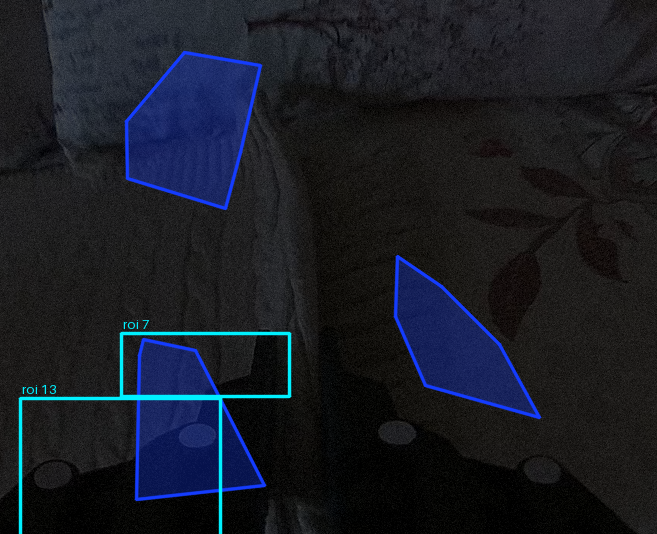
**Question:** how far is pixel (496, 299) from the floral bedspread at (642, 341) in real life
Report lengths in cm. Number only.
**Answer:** 5.7

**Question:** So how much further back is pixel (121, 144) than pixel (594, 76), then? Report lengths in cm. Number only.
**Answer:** 5.6

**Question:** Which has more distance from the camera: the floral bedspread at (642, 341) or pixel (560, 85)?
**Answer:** pixel (560, 85)

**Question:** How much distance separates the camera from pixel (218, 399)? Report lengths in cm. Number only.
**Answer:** 9.2

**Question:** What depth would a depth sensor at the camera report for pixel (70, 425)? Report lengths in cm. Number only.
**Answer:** 12.9

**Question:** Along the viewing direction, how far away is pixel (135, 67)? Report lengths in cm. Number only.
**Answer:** 21.5

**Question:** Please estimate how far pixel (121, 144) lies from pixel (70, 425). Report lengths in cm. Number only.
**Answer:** 18.4

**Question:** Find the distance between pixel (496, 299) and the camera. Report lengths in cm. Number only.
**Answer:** 16.3

